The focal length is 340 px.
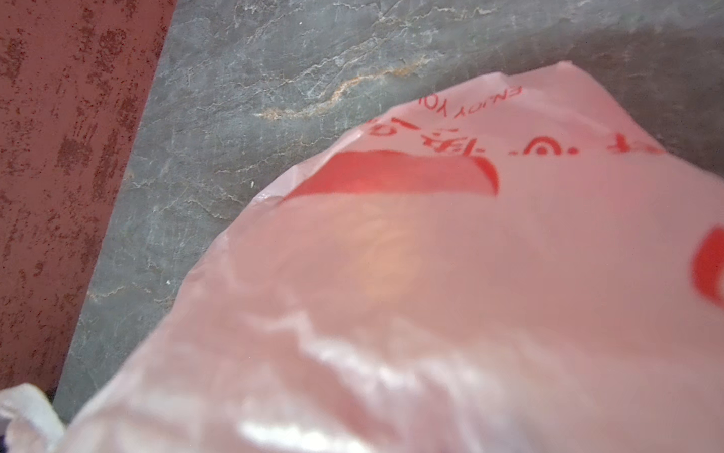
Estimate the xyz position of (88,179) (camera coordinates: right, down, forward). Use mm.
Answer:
(-358, -58, 485)

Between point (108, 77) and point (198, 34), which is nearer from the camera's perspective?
point (198, 34)

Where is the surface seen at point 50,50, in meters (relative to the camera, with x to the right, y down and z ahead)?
(-0.354, -0.188, 0.426)

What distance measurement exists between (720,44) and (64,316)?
0.71 meters

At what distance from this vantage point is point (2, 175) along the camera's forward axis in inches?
16.59

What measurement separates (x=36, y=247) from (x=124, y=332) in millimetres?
172

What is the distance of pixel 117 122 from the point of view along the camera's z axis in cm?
49.5

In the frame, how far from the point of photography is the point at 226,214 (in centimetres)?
34.4

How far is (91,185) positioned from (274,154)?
32.5cm

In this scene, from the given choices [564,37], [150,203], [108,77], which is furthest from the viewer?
[108,77]

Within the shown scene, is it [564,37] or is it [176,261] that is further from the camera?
[176,261]

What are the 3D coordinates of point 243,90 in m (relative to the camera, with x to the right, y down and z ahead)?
(-0.119, -0.130, 0.362)

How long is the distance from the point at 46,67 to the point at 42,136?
7.4 centimetres

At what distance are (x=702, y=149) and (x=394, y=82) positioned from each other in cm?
19.4

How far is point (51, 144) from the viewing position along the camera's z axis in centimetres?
44.7

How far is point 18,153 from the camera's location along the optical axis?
1.401ft

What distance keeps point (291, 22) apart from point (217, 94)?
4.35 inches

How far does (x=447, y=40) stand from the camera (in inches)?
9.66

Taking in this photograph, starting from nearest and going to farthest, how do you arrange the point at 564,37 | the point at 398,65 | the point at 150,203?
the point at 564,37 < the point at 398,65 < the point at 150,203

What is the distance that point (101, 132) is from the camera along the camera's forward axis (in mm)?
483

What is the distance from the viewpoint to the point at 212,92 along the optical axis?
0.39 metres

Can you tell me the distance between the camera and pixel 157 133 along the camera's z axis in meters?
0.43

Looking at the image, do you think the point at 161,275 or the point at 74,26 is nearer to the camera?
the point at 161,275
